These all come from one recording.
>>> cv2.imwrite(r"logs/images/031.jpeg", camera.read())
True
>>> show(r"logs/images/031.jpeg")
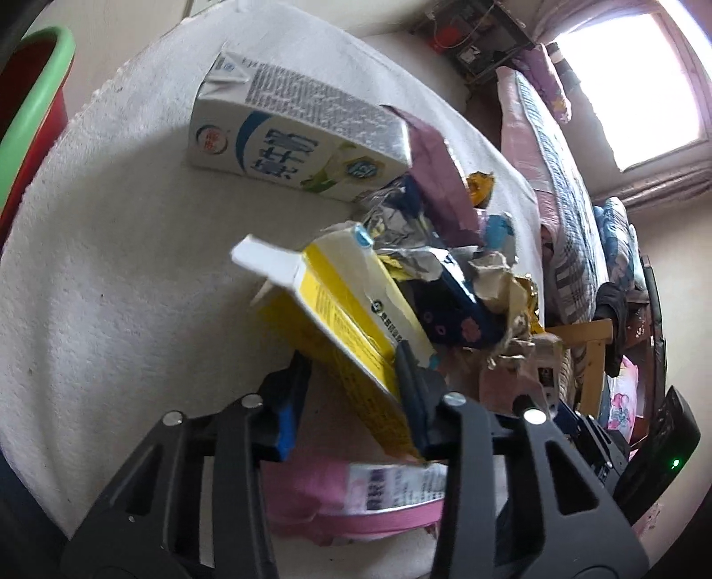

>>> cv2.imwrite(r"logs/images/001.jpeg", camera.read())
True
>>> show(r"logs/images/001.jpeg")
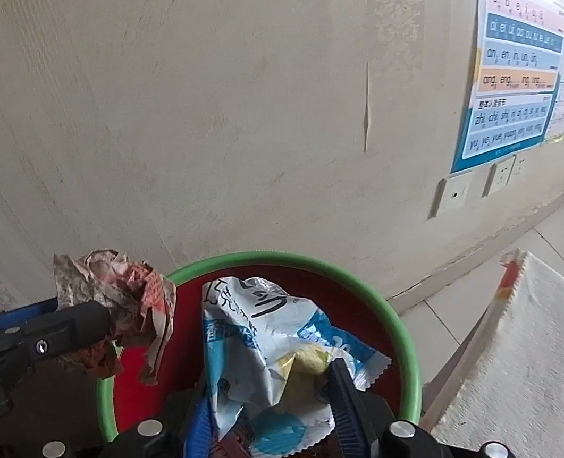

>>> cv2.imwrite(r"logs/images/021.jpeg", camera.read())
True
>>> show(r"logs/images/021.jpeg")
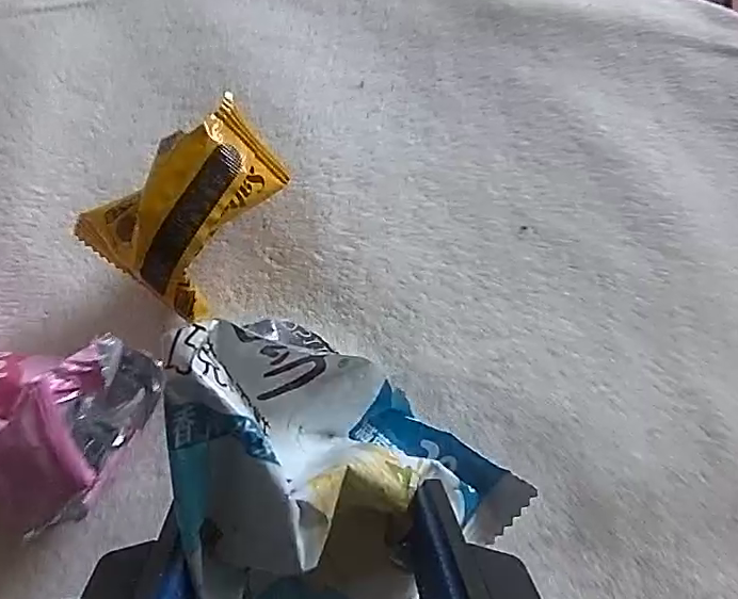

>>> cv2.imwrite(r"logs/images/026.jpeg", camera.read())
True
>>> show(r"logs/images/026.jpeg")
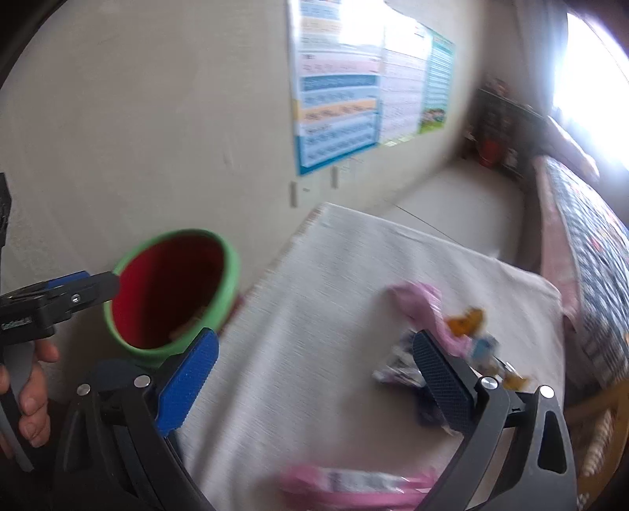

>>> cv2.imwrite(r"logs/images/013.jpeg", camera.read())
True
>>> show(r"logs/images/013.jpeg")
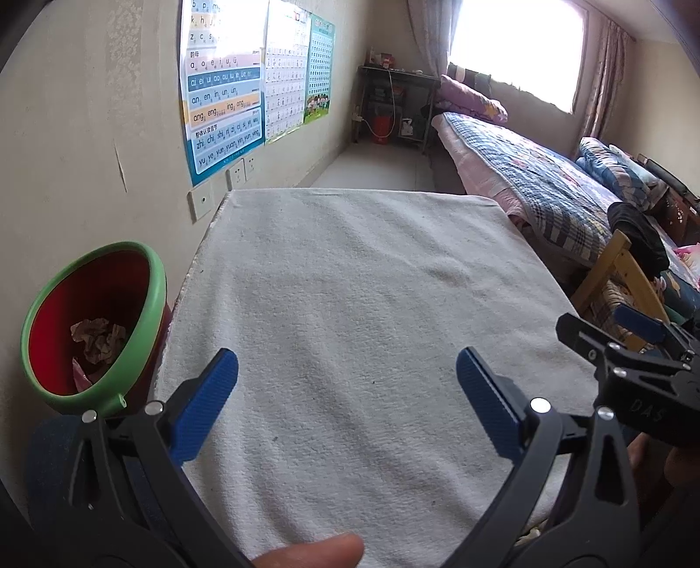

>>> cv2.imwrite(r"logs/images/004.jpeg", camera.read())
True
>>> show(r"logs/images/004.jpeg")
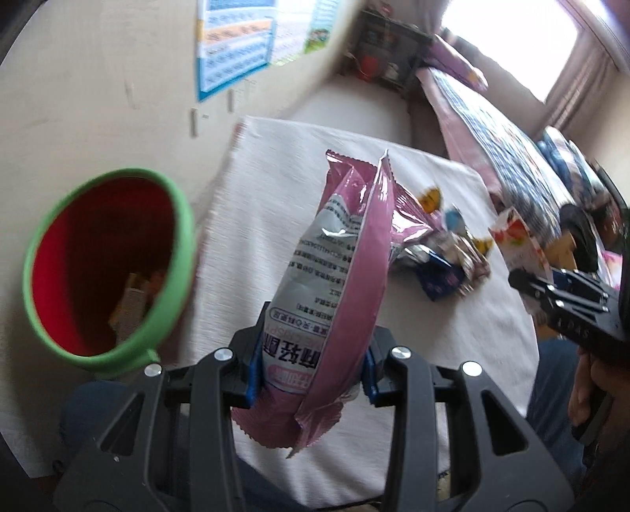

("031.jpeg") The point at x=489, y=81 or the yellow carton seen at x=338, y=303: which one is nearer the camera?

the yellow carton seen at x=338, y=303

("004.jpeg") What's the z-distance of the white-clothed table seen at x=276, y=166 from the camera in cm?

32.5 centimeters

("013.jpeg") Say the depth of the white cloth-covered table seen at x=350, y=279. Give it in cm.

30.9 centimeters

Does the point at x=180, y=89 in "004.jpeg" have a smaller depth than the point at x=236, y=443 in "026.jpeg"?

no

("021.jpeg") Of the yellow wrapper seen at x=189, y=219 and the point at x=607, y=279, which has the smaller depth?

the yellow wrapper seen at x=189, y=219

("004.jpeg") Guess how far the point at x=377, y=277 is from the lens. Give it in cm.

8.5 centimeters

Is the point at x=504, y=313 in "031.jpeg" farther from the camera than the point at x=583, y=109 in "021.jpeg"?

no

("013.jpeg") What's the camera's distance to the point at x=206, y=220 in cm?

67.5 centimeters

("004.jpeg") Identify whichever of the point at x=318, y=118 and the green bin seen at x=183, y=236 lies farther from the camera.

the point at x=318, y=118

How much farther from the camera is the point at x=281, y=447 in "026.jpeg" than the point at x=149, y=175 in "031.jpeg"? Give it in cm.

9.8 centimeters

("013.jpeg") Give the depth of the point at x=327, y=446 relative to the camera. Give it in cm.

17.5 centimeters

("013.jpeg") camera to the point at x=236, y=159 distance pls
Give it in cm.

72.8 centimeters

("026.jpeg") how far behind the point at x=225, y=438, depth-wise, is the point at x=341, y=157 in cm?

53.2 centimeters

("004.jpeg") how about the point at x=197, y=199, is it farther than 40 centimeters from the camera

yes

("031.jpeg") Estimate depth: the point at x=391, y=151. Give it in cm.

12.7 centimeters

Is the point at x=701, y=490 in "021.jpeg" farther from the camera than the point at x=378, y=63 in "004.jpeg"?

no

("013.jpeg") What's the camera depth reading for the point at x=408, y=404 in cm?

20.6 centimeters

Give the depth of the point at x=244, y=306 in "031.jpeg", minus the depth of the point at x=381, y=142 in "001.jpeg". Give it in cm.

-26.8 centimeters

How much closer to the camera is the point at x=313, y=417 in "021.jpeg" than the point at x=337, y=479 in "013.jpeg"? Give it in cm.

4.1 centimeters

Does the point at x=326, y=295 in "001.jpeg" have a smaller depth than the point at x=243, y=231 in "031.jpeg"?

no

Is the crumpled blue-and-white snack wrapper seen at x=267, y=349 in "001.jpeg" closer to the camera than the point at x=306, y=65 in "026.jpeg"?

yes

